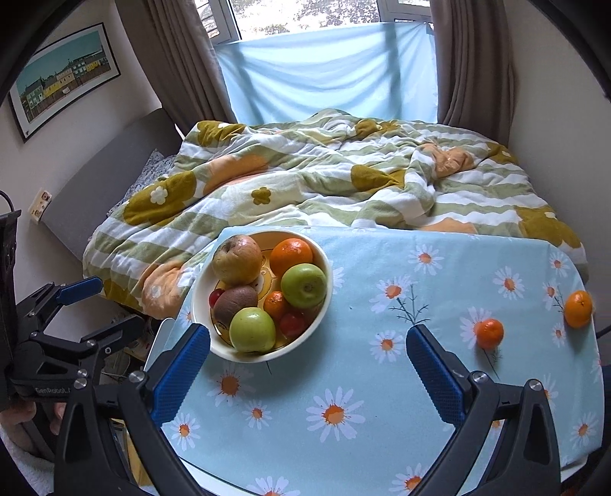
Distance (the surface at x=197, y=391, the surface at x=314, y=421)	16 cm.
extra camera distance the surface at x=396, y=88 compared to the surface at x=138, y=268	37 cm.
camera-to-surface at x=429, y=155 distance	68 cm.
the surface at x=316, y=153 camera range	84 cm.
camera range to the surface at x=197, y=391	25 cm.
the surface at x=166, y=174 z distance from camera	90 cm.
the surface at x=314, y=421 distance from lens	21 cm.
Euclidean the surface at x=429, y=155–the surface at x=138, y=268	111 cm.
